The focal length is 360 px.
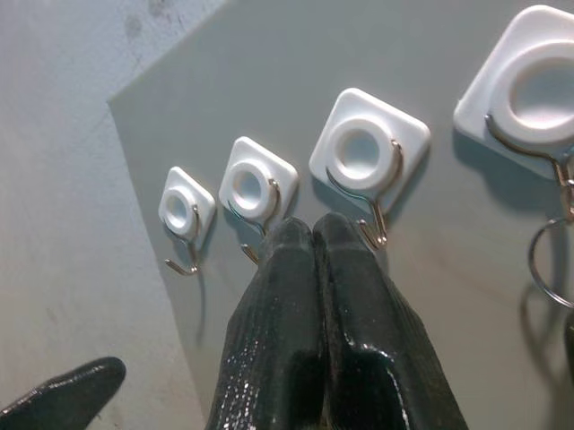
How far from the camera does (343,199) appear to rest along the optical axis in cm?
14.9

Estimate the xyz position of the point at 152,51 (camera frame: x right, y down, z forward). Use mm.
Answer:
(-79, -93, 212)

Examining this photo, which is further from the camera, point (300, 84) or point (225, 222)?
point (225, 222)

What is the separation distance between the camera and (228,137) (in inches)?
7.09

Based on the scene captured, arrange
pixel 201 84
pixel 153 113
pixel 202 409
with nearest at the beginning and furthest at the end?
pixel 201 84 < pixel 153 113 < pixel 202 409

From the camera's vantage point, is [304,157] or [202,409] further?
[202,409]

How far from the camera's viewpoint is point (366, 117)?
13.2 centimetres

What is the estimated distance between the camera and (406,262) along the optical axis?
137 mm

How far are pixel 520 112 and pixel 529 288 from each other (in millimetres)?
55

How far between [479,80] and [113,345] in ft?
1.075

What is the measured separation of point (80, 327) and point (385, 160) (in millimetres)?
344

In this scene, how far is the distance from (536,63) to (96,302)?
1.115 feet

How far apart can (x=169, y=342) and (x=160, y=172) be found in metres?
0.122

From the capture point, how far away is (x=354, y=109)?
0.136 meters

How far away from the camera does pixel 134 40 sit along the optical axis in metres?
0.220

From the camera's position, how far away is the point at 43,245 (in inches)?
14.23

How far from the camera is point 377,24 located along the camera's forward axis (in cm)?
12.6

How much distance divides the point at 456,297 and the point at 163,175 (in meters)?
0.169

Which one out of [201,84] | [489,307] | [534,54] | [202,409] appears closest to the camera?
[534,54]

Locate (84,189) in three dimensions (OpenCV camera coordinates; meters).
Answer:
(-0.160, -0.016, 0.287)

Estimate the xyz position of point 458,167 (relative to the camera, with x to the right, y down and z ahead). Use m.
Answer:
(0.057, -0.014, 0.121)

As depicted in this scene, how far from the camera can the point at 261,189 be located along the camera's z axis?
0.547 feet

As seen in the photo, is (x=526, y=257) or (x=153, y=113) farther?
(x=153, y=113)
